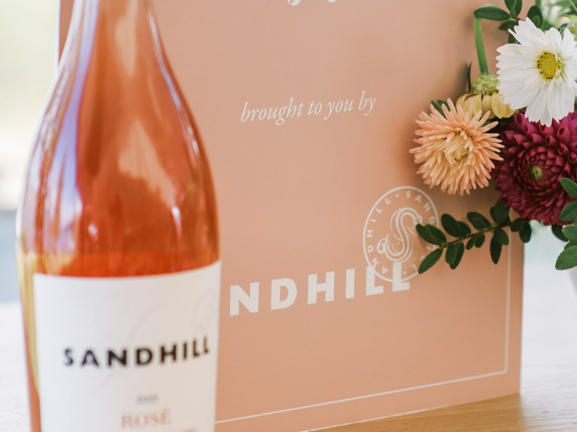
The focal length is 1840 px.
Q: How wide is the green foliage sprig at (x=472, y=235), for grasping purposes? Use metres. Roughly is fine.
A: approx. 0.03 m
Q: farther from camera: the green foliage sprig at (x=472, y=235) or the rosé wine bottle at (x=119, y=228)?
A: the green foliage sprig
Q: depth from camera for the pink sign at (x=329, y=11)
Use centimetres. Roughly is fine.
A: approx. 90 cm
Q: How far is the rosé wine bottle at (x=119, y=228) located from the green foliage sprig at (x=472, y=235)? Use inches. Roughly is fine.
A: approx. 9 in
